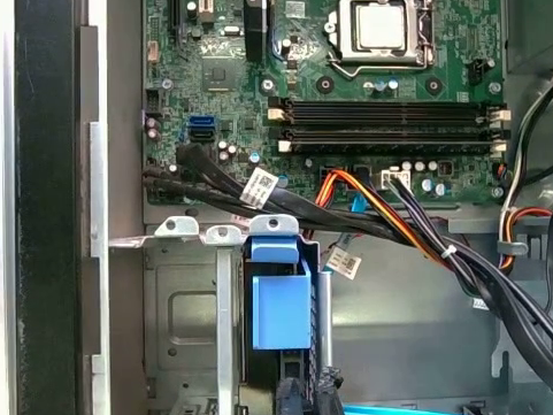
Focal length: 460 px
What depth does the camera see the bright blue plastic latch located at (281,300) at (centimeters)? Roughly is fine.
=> about 16 cm
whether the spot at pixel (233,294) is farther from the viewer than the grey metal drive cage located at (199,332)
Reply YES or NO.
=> NO
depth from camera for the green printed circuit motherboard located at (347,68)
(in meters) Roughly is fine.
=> about 0.31 m
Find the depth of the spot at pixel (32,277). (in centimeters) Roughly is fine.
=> about 14 cm
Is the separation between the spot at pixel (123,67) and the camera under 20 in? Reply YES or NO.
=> YES
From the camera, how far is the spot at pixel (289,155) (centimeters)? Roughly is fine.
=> about 30 cm
